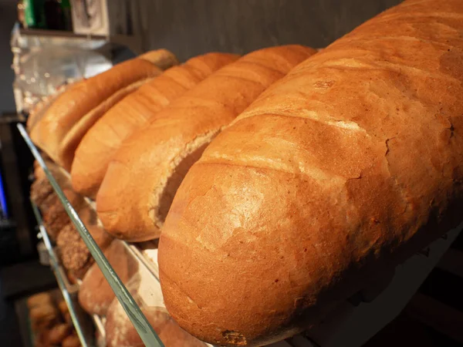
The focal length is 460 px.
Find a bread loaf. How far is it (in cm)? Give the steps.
Location: (181, 141)
Edges: (103, 223), (286, 45)
Span in pixels = √((286 − 103)² + (223 − 45)²) = 255 px
True span ≈ 22.0 cm
Distance from the camera = focal length × true span ÷ span in pixels = 460 × 22.0 ÷ 255 = 39.7 cm
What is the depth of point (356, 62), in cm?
30.3
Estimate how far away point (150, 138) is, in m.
0.396
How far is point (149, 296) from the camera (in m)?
0.355
